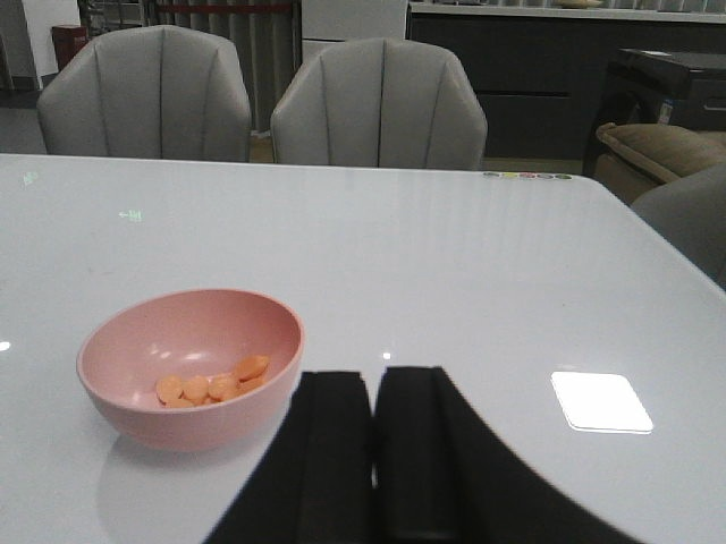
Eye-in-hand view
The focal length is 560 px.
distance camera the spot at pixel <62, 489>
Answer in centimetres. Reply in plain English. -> The spot at pixel <62, 489> lies at roughly 31.8 centimetres from the camera.
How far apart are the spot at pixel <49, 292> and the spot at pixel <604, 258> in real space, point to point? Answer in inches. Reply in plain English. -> Between the spot at pixel <49, 292> and the spot at pixel <604, 258>, the distance is 22.4 inches.
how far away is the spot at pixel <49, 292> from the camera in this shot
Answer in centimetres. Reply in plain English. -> The spot at pixel <49, 292> appears at a camera distance of 51.7 centimetres.
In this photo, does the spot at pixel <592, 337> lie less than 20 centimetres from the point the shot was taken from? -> No
